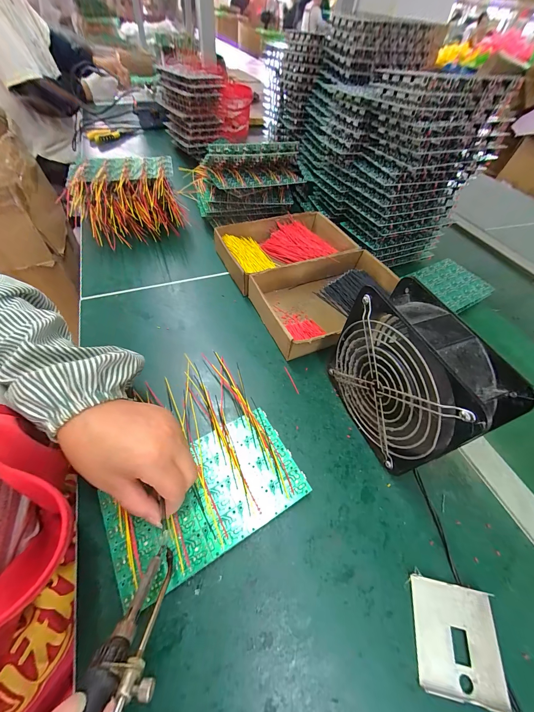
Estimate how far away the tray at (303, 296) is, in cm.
46.4
